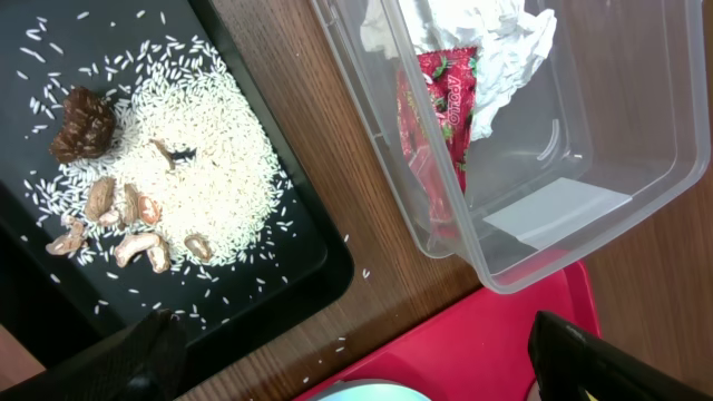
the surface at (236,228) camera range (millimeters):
261
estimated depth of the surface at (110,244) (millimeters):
239
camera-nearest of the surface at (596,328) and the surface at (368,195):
surface at (368,195)
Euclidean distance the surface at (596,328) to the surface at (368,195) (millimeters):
289
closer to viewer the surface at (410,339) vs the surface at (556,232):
surface at (556,232)
